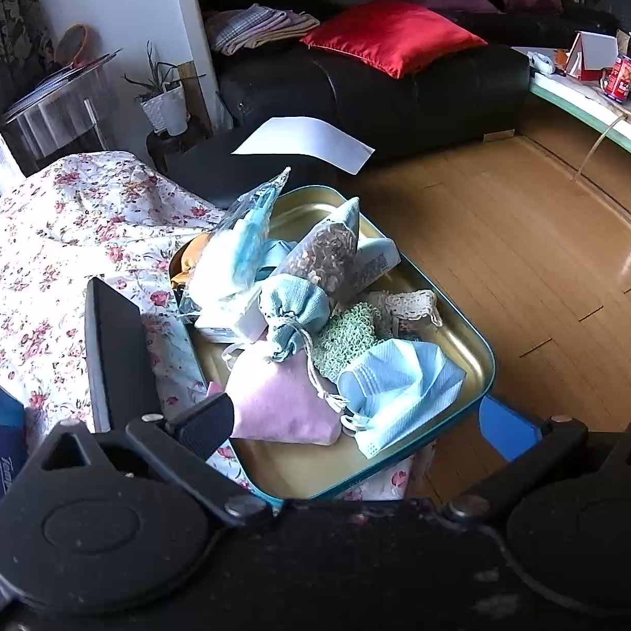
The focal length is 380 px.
Operator: Loading items starting from the right side of the image, is the pink pouch loaded after or before the blue face mask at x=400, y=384?
[a] after [b] before
Robot: a
Operator: If a robot asked for the item further left, in the camera's view, chose wrongly, which did it take, the pink pouch or the blue face mask?
[a] the pink pouch [b] the blue face mask
Robot: b
